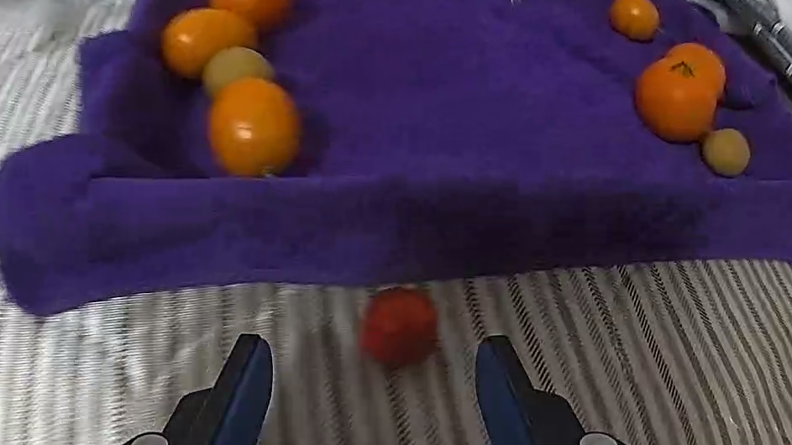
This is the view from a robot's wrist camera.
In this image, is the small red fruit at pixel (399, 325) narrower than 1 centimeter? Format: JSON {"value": false}
